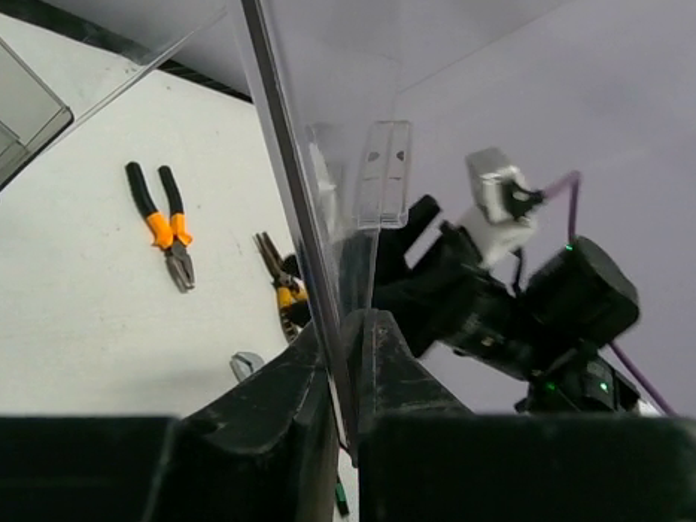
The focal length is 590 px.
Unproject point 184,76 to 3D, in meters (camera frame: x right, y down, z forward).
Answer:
(-0.211, -0.238, 0.764)

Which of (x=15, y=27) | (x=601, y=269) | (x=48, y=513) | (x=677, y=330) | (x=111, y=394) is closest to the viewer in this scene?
(x=48, y=513)

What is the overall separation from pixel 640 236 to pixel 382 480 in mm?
867

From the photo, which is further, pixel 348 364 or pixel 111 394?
pixel 111 394

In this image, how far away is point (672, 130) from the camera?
0.772 m

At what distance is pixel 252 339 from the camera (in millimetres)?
672

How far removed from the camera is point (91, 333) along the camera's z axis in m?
0.509

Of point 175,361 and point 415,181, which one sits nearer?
point 175,361

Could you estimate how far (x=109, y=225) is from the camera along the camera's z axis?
1.856ft

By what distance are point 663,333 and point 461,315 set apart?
0.534 metres

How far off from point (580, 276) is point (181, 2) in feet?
1.733

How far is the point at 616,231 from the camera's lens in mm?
813

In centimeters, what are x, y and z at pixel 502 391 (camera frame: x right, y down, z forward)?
(24.0, 20.2, 89.5)

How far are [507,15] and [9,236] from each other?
2.303 ft

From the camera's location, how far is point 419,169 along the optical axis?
96.9 cm

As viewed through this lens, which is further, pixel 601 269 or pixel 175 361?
pixel 175 361

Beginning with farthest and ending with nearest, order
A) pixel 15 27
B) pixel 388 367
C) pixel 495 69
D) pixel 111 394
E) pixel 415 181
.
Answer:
pixel 415 181 > pixel 495 69 > pixel 15 27 > pixel 111 394 > pixel 388 367

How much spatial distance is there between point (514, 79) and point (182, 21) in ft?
1.607

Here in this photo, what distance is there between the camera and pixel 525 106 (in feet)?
2.877

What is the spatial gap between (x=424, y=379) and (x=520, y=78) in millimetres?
875

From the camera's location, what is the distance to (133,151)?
0.628m

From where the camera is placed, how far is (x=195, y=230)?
0.662 meters

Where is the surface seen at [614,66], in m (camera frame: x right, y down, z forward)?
(0.380, -0.277, 0.808)
